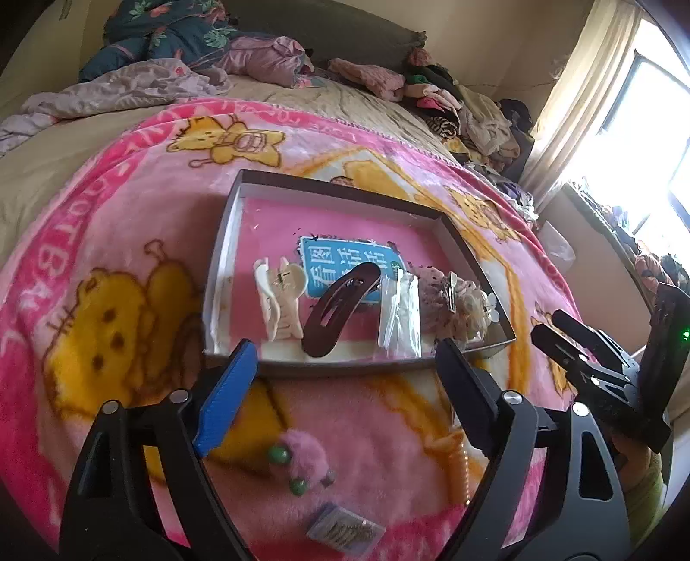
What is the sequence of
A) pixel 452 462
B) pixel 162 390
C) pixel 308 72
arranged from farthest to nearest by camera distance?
pixel 308 72
pixel 452 462
pixel 162 390

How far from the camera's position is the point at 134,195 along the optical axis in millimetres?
235

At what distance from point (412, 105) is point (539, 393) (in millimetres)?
1700

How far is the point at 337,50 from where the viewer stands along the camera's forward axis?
1337mm

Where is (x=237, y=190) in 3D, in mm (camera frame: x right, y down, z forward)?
(-122, -98, 277)

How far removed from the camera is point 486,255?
0.430m

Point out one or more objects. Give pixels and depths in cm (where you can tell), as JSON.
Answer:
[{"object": "silver clip", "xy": [450, 294], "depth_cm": 26.0}, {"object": "shallow grey box", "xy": [224, 242]}, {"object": "clear packet", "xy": [399, 313]}, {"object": "brown snap clip", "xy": [341, 307], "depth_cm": 21.4}, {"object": "small packet", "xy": [345, 533]}, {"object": "peach bead string", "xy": [466, 471]}]

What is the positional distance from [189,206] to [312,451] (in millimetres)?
268

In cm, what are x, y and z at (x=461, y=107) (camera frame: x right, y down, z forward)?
(77.2, -110.5, 137.5)

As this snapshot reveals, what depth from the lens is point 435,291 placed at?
0.860 feet

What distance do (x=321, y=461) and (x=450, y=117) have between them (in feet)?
5.847

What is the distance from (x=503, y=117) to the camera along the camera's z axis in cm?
145.0

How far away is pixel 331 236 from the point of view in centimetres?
30.7

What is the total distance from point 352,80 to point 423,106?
0.467 meters

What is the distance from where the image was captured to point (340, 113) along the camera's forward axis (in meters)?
0.791

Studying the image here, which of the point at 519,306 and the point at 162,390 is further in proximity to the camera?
the point at 519,306

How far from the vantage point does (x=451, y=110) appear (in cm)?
133.3

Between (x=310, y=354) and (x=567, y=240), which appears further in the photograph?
(x=567, y=240)
